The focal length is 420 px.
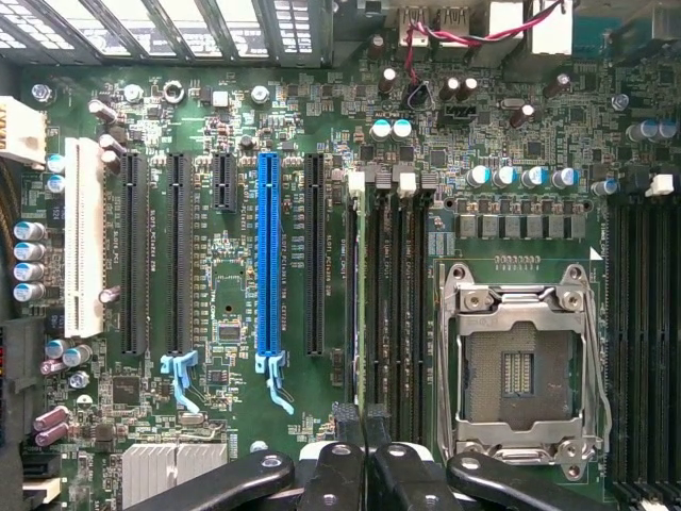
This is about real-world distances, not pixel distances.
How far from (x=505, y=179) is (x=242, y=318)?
138 millimetres

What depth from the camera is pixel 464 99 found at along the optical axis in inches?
7.64

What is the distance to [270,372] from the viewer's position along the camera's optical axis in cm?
18.4

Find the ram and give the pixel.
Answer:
(363, 298)

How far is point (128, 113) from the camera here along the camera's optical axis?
0.637 ft

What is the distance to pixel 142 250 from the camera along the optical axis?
189 millimetres

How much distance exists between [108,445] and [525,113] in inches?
9.67

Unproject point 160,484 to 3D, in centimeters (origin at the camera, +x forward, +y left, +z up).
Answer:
(18.5, 8.0, -10.0)

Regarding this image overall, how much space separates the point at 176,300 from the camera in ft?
0.62

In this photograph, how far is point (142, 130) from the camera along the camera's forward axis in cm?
19.4

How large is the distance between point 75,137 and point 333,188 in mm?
123

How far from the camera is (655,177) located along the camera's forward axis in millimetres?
185

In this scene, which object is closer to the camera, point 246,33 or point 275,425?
point 246,33

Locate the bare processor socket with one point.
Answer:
[521,366]

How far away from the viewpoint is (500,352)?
196 mm

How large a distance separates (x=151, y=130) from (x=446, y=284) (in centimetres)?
15.6

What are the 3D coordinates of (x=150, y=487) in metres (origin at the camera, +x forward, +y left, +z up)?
(0.185, 0.084, -0.101)
